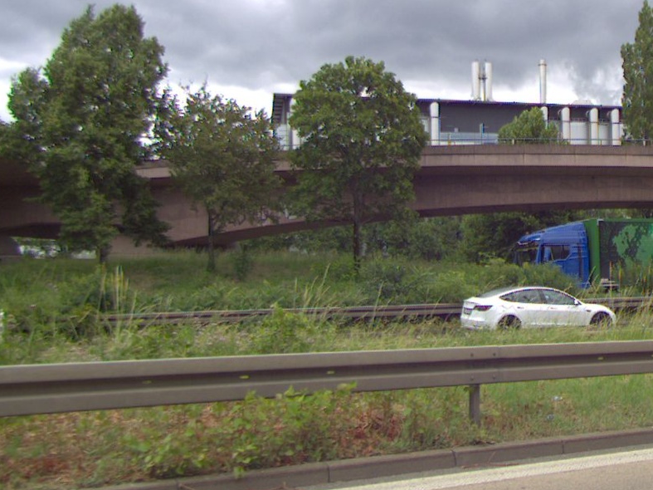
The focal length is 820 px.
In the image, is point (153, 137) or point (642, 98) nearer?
point (153, 137)

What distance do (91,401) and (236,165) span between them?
37.3m

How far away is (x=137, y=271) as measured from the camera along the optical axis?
143 feet

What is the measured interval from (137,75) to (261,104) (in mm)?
6173

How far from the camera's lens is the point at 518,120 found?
63020mm

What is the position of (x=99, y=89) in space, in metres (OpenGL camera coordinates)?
(-10.44, 7.08, -41.55)

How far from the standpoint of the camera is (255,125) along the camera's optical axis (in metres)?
41.6

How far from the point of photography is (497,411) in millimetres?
6937

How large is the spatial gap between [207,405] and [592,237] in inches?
1150

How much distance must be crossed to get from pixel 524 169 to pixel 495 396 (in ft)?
143

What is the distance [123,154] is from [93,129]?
206 cm

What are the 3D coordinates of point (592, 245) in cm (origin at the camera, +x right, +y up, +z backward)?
(1140, -1, -3375)

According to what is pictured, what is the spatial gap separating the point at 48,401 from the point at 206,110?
3989cm

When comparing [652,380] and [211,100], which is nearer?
[652,380]

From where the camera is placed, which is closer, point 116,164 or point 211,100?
point 116,164

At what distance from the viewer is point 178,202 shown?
6055 centimetres

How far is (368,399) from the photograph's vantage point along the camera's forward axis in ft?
25.3

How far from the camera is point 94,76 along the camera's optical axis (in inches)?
1625

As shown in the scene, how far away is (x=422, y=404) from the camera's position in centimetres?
745

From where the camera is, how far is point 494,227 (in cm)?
6284

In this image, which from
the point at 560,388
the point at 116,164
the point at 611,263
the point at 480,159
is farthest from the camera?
the point at 480,159

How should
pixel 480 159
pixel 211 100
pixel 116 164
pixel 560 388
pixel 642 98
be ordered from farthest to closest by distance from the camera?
pixel 642 98 > pixel 480 159 > pixel 211 100 > pixel 116 164 > pixel 560 388

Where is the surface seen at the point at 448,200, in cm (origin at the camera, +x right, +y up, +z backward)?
(772, 269, -5108)
